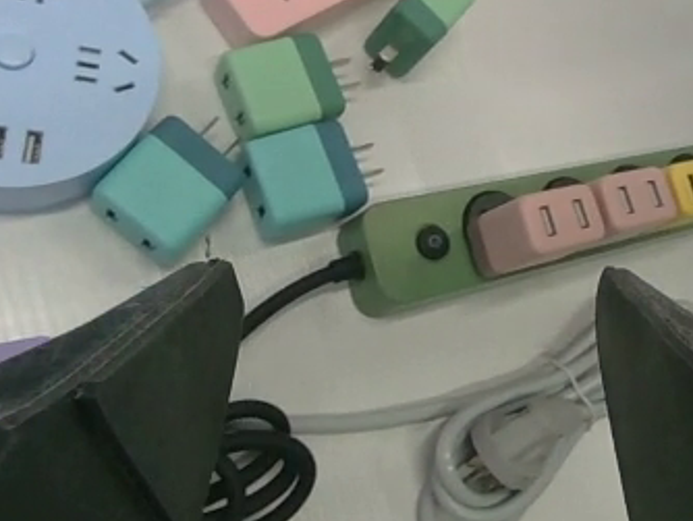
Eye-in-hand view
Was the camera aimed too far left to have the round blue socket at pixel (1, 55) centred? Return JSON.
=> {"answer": "no"}
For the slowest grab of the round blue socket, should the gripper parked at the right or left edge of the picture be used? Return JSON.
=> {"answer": "right"}
